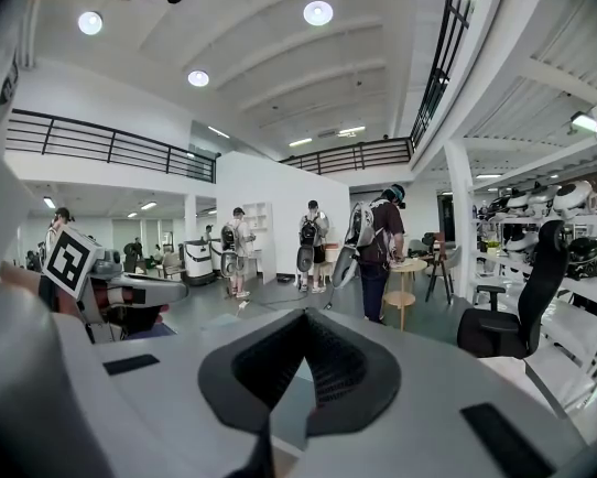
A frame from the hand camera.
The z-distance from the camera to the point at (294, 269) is 390 cm.
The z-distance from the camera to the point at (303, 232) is 306 cm.
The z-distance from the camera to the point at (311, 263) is 304 cm.
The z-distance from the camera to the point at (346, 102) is 509 cm.
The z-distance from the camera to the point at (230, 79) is 386 cm.
